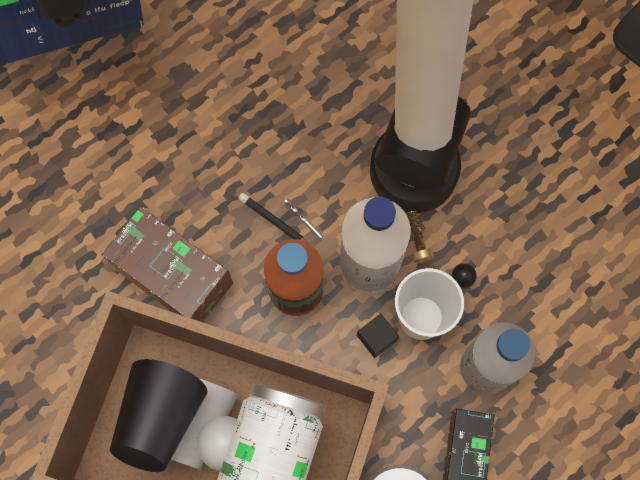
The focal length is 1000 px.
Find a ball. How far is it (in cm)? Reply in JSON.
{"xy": [464, 275], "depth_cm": 110.7}
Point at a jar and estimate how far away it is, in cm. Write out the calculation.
Pixel: (273, 436)
Edge pixels: (234, 429), (312, 455)
Span in the image = √((312 − 234)² + (455 − 429)²) = 82 px
Actual span ≈ 7.8 cm
Depth = focal length × actual span ÷ span in the image = 1000 × 7.8 ÷ 82 = 95.1 cm
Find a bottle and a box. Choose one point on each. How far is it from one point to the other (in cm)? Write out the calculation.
Bottle: pixel (373, 244), depth ≈ 96.8 cm
Box: pixel (168, 266), depth ≈ 107.1 cm
Difference across the image ≈ 21.6 cm
Depth difference = 107.1 − 96.8 = 10.3 cm
Straight-line distance = √(difference across the image² + depth difference²) = √(21.6² + 10.3²) = 23.9 cm
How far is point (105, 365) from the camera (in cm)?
105.3
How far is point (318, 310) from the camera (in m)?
1.12
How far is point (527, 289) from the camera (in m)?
1.13
